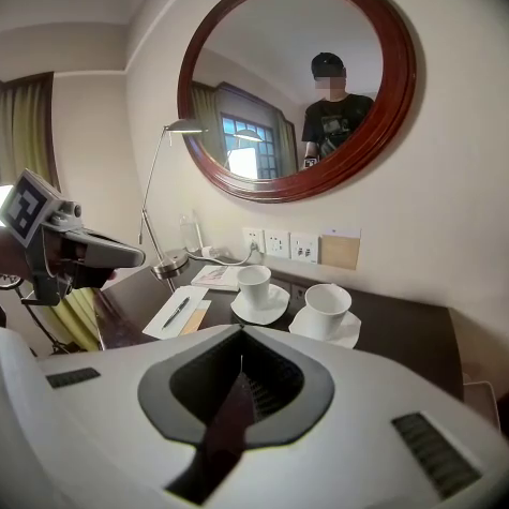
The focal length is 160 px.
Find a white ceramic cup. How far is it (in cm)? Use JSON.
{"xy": [253, 278], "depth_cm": 41.0}
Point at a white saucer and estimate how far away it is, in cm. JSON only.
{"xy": [279, 297], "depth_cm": 41.6}
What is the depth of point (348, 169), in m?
0.30
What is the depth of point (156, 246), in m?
0.72
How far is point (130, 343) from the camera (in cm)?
33.3
